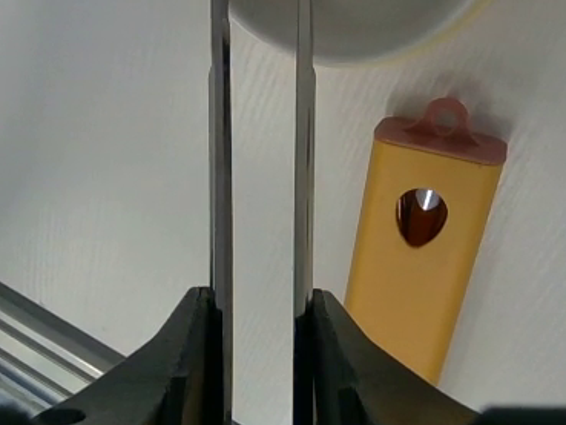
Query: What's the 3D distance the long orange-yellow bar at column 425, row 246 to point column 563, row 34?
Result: ~9 cm
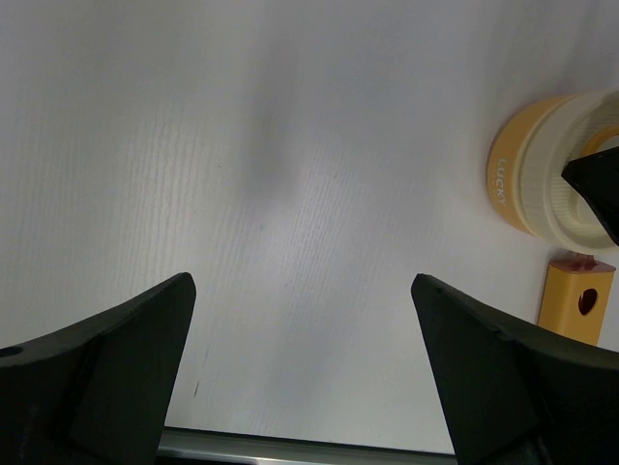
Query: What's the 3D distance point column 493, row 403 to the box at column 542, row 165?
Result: ~23 cm
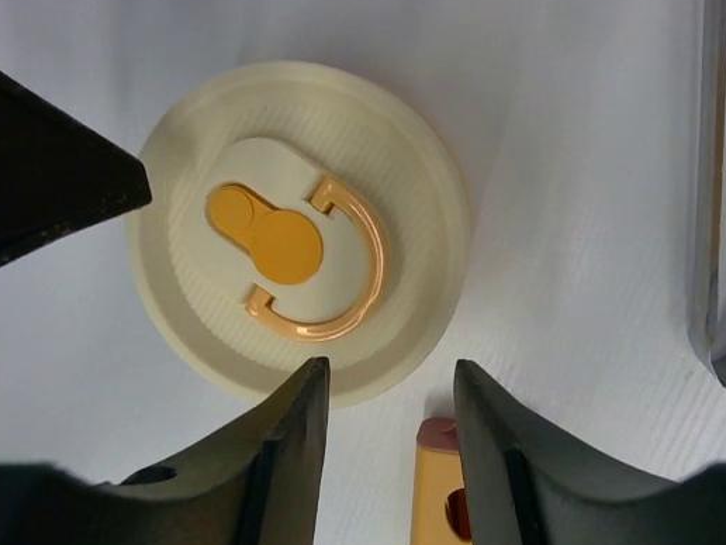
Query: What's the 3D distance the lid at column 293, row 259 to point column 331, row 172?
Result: ~3 cm
